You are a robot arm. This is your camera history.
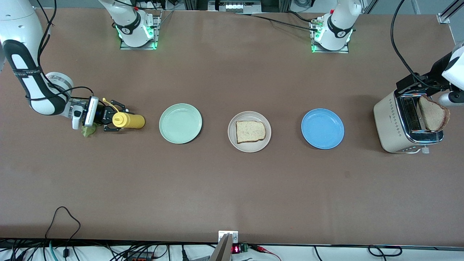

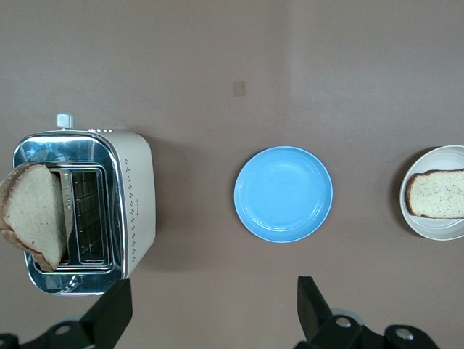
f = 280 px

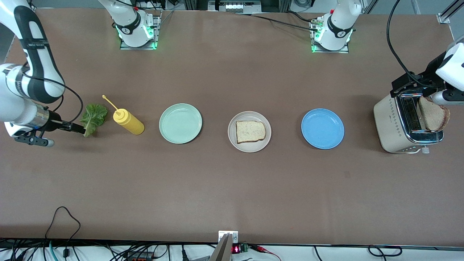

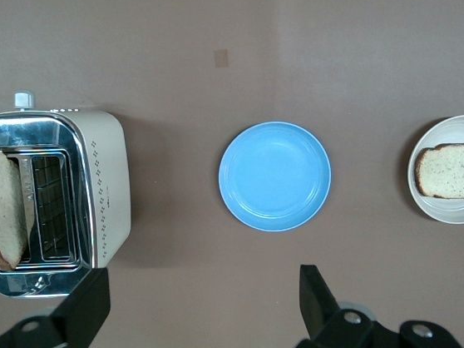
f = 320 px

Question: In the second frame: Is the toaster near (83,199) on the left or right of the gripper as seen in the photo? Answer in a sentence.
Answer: Relative to the end effector, the toaster near (83,199) falls on the left.

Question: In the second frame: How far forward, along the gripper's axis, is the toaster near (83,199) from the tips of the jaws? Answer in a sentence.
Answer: Counting only the direction the gripper points, the toaster near (83,199) is ahead of the jaw tips by 0.251 m.

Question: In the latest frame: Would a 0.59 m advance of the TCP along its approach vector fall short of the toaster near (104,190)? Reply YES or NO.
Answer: NO

